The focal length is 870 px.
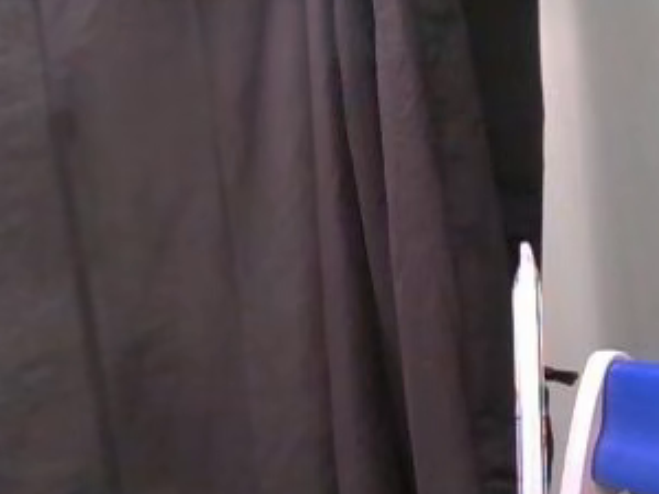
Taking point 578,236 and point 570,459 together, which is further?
point 578,236

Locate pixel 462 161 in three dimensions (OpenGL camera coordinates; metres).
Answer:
(0.142, 0.091, -0.917)

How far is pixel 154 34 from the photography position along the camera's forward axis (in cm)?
116.8

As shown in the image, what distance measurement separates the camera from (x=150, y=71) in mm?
1164

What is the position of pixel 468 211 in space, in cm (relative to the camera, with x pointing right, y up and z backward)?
(14.8, 3.7, -91.1)

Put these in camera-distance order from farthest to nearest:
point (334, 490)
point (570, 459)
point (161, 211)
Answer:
1. point (161, 211)
2. point (334, 490)
3. point (570, 459)

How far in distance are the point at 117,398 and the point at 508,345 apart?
0.512 metres

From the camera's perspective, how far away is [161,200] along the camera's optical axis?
3.785ft

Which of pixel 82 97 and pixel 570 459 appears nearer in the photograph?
pixel 570 459

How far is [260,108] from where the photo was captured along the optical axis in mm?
1160

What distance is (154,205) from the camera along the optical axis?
1.153 m

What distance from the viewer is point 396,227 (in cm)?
89.9

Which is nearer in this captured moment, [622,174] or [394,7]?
[394,7]

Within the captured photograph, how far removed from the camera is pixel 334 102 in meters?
1.027

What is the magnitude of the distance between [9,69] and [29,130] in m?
0.081

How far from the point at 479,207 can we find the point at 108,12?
564mm

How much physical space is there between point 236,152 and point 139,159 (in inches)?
4.71

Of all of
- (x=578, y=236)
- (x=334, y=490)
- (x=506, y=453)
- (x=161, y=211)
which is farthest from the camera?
(x=578, y=236)

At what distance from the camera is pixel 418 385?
880 mm

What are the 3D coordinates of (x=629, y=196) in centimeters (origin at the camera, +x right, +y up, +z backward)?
(39.9, 6.8, -111.3)

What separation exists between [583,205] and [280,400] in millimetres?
516

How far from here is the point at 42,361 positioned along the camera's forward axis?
3.727 feet

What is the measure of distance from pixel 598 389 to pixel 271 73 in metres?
0.776
